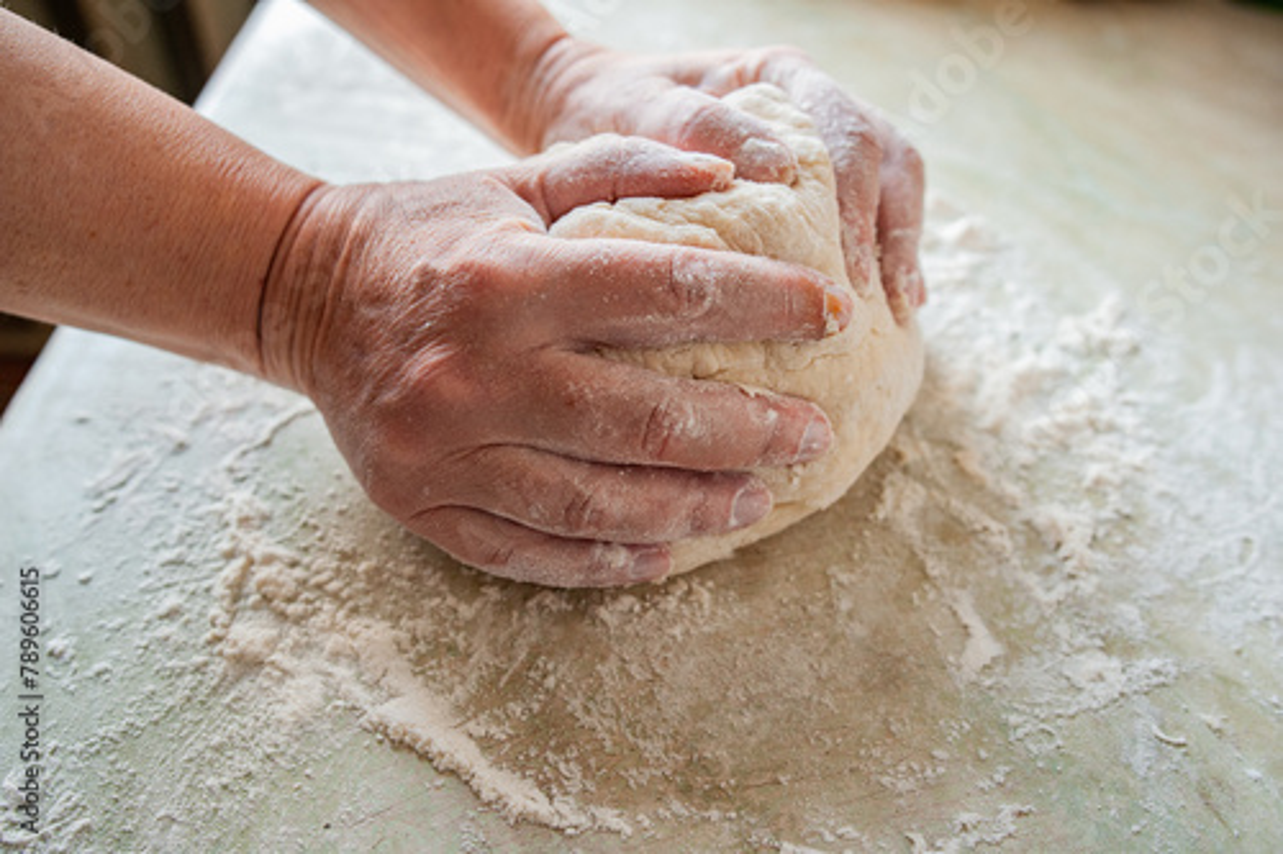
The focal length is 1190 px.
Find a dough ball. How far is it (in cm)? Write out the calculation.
Location: (809, 373)
Endpoints: (727, 96), (835, 496)
Apparent size = √((835 - 727)² + (496 - 96)²) = 414 px
True size ≈ 13.0 cm
Distance = focal length · true size / apparent size = 1190 · 13.0 / 414 = 37.4 cm
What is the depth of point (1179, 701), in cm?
37.3
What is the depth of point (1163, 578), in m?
0.405
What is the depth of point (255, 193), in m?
0.365
